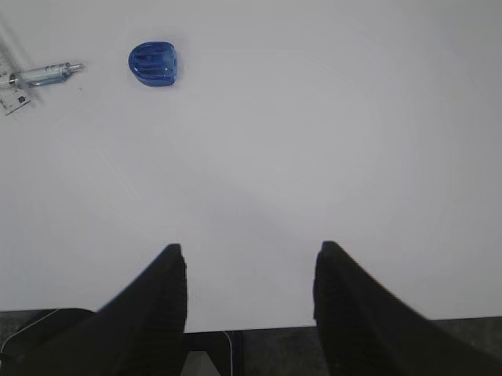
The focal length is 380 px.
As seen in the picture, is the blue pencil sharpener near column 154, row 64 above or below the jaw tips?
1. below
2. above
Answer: 2
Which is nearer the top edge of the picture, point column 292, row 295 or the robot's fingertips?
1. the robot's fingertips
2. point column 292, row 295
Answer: 1
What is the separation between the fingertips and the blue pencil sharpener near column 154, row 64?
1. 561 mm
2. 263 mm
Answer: 2
